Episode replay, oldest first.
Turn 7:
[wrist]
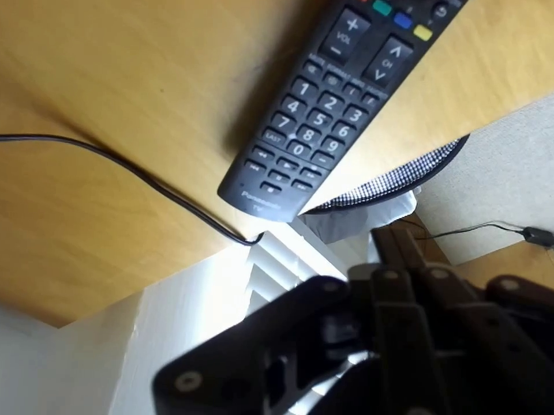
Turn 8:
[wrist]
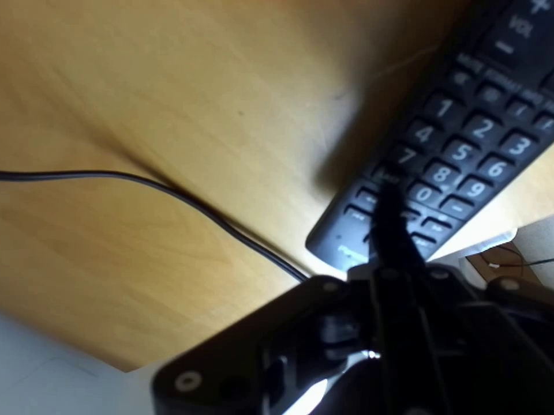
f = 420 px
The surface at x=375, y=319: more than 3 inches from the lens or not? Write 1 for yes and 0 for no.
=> 1
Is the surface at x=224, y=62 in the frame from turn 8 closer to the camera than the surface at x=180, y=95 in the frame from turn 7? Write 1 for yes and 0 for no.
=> 1
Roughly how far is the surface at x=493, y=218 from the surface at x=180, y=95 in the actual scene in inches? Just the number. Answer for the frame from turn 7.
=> 54.3
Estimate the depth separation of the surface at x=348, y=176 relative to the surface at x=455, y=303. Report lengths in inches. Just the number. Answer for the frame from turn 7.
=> 6.4
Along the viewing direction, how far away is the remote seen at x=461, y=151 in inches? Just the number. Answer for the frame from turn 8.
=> 5.4
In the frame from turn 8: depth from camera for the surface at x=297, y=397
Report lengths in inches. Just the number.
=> 4.3
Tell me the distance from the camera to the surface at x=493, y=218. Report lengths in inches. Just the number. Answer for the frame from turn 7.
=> 53.7
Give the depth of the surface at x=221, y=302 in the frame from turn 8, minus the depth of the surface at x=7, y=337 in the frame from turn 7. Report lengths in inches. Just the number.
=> -4.5
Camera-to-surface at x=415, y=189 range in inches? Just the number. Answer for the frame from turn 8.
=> 5.9
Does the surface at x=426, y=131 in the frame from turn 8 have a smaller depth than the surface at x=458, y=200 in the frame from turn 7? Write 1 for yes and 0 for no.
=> 1
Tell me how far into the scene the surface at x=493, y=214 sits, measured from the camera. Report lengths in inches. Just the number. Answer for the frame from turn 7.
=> 53.0
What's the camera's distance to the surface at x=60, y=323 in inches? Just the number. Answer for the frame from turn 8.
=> 12.6
